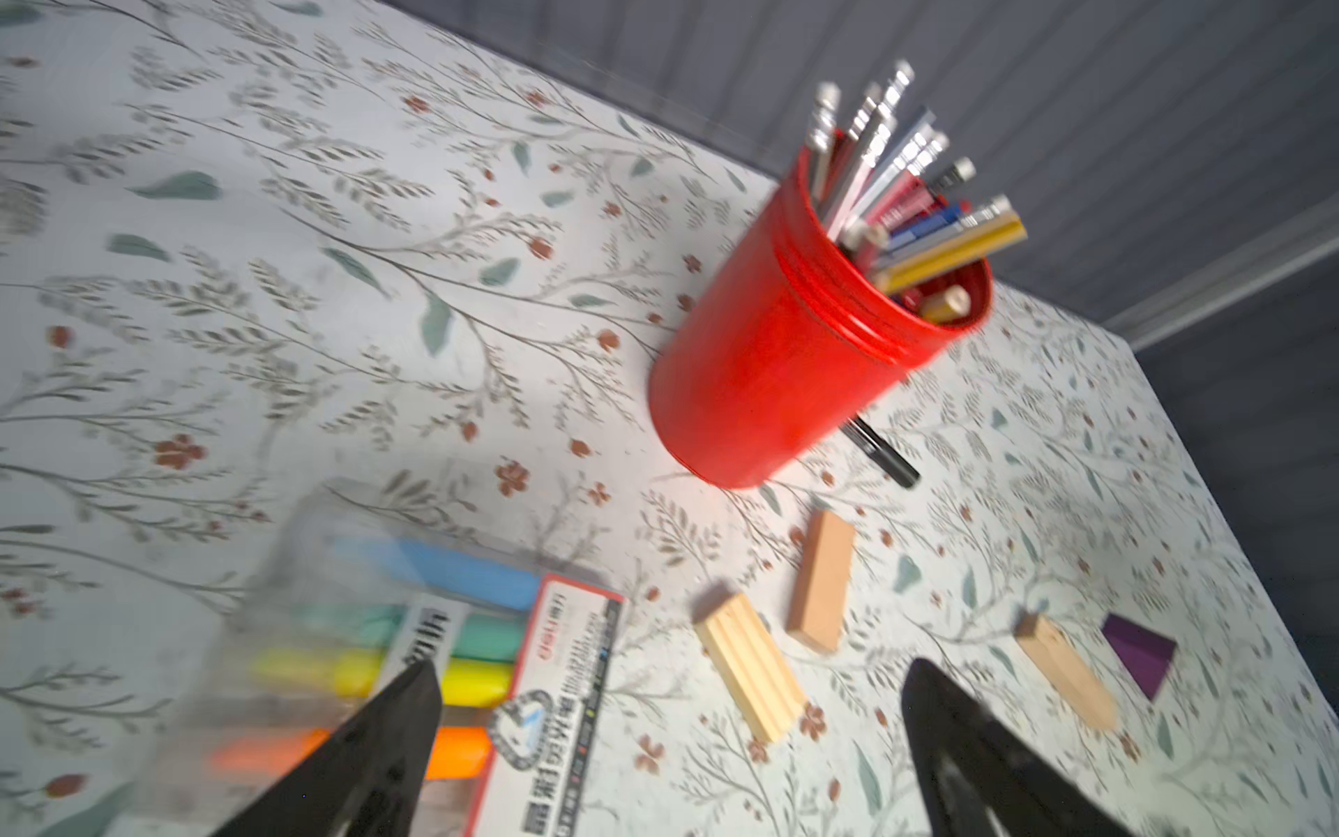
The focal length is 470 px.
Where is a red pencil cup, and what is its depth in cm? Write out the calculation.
Location: (792, 344)
Edges: (715, 279), (879, 395)
Span in pixels = √((879 − 715)² + (395 − 279)²) = 201 px
Actual span ≈ 8.8 cm
Depth = focal length × actual span / span in pixels = 470 × 8.8 / 201 = 20.6 cm
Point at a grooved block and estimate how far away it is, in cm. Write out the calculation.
Location: (732, 632)
Edges: (726, 684), (780, 654)
Span in pixels = √((780 − 726)² + (684 − 654)²) = 62 px
Actual span ≈ 3.2 cm
Depth = focal length × actual span / span in pixels = 470 × 3.2 / 62 = 24.3 cm
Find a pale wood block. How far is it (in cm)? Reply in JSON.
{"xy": [1043, 643], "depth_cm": 32.8}
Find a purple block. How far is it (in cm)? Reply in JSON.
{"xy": [1146, 649], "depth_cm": 36.3}
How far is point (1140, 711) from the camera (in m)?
0.36
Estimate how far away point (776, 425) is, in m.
0.23
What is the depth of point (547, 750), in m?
0.18
